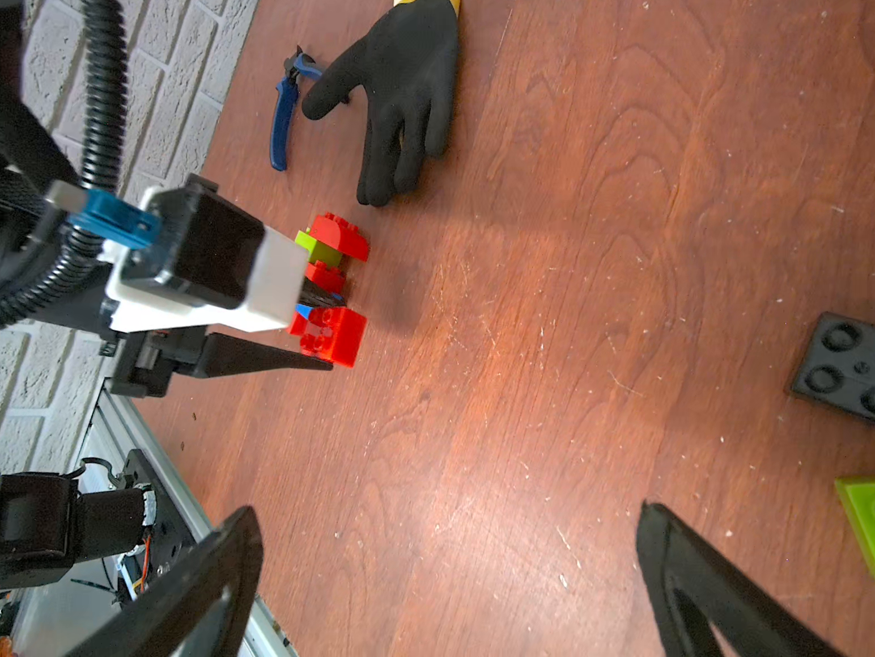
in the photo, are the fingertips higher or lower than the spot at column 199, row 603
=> higher
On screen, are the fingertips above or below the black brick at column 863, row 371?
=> below
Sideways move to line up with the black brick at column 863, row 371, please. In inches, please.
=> 5.9 in right
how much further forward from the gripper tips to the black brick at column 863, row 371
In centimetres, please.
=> 5.4 cm
